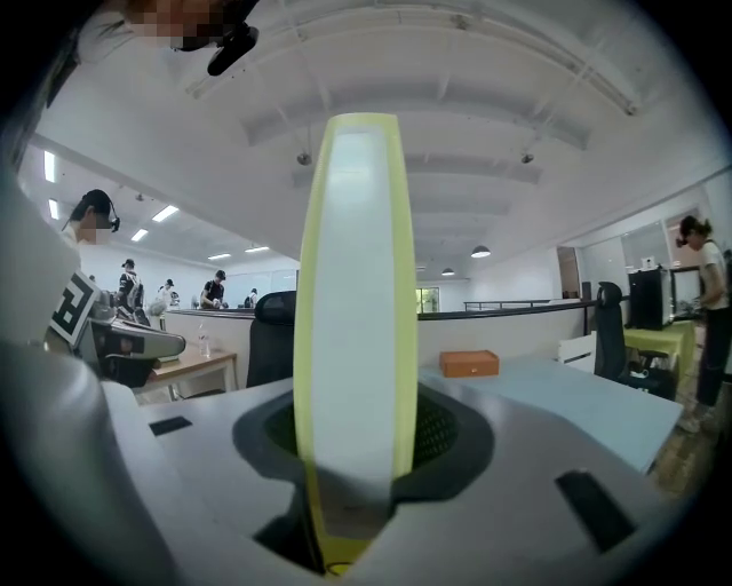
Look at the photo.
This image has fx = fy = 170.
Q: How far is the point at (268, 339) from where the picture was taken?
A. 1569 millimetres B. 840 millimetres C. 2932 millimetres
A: B. 840 millimetres
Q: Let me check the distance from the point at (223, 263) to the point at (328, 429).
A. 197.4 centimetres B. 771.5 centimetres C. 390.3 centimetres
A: B. 771.5 centimetres
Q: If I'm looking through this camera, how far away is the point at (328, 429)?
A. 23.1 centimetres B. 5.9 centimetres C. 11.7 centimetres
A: B. 5.9 centimetres
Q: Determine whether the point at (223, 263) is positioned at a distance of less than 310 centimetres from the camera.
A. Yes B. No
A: B. No
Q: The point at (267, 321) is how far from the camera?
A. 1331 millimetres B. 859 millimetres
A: B. 859 millimetres
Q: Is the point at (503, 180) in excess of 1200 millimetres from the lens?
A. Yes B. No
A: A. Yes
